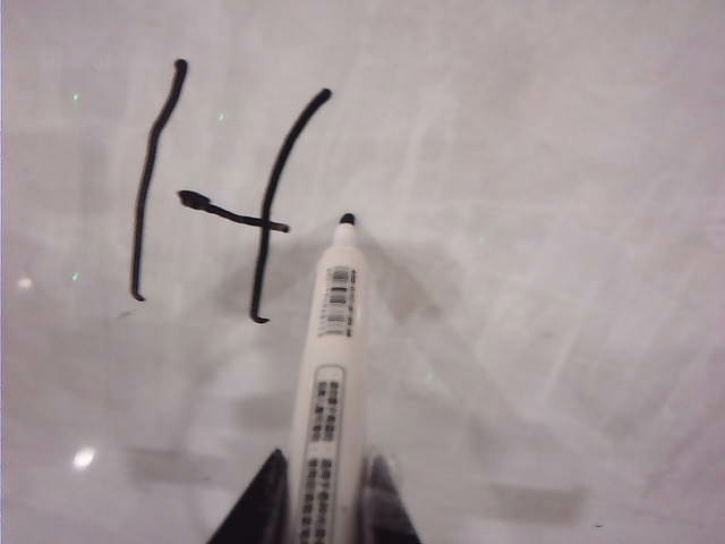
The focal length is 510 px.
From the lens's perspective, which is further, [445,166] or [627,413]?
[627,413]

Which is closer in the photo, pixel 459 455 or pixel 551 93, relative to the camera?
pixel 551 93

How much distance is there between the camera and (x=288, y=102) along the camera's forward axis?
5.87 inches

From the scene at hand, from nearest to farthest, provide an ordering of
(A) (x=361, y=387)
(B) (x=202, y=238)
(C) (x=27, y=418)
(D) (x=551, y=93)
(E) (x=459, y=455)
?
1. (A) (x=361, y=387)
2. (D) (x=551, y=93)
3. (B) (x=202, y=238)
4. (E) (x=459, y=455)
5. (C) (x=27, y=418)

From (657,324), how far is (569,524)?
3.64 inches

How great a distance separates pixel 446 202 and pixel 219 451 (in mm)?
139

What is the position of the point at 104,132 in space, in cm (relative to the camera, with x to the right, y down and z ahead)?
(-8.2, -4.3, 16.0)

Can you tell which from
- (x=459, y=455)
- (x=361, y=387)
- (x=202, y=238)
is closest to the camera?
(x=361, y=387)

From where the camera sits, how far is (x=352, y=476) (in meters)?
0.09

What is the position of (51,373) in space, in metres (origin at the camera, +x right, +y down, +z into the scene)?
(-0.126, 0.041, 0.206)

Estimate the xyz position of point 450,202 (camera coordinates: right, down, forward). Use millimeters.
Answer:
(25, -21, 155)

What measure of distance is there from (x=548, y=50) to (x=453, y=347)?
95 mm

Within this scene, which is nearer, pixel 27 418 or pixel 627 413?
pixel 627 413

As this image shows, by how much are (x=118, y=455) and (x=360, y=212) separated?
0.505 ft

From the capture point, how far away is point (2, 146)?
6.56 inches

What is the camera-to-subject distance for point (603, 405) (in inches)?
7.00

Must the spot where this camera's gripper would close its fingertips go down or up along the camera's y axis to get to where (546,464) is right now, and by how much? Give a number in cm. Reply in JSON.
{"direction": "down", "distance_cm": 3.5}

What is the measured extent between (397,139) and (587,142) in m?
0.05

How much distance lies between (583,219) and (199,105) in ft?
0.39

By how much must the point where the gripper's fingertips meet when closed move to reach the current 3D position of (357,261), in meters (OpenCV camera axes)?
(0.006, -0.040, 0.047)

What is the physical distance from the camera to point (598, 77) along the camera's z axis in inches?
5.36

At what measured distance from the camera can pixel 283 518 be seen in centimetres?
8.3

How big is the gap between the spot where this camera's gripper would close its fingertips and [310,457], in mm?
5

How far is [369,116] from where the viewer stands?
0.15 m

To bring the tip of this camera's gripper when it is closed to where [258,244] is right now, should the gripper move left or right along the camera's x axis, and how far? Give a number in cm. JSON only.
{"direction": "left", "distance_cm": 2.7}

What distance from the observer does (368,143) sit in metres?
0.15

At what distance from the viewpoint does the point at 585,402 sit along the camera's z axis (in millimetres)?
178
